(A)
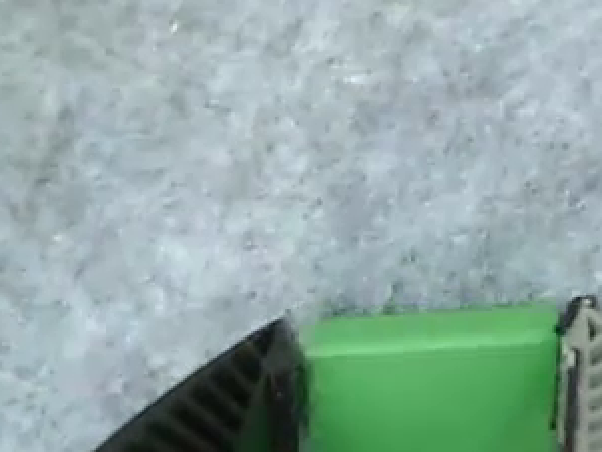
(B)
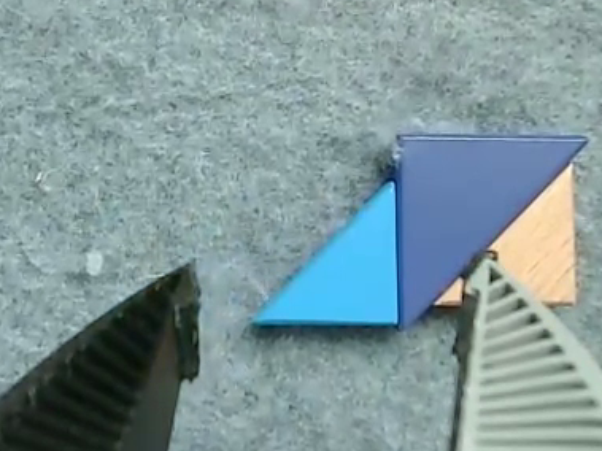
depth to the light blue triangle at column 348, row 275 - 17.3 centimeters
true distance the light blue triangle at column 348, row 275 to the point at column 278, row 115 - 4.4 centimeters
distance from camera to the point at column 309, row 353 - 18.0 centimeters
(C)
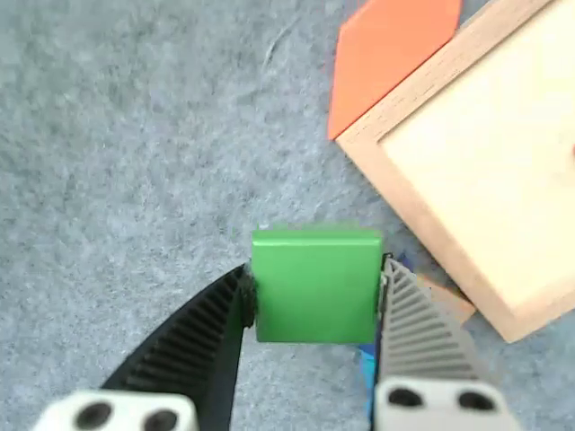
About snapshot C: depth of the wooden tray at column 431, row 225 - 15.4 centimeters
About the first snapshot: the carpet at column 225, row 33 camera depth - 11.3 centimeters
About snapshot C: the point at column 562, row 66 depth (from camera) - 13.5 centimeters
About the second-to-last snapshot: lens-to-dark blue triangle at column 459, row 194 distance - 17.7 centimeters
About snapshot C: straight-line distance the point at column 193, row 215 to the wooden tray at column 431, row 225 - 9.2 centimeters
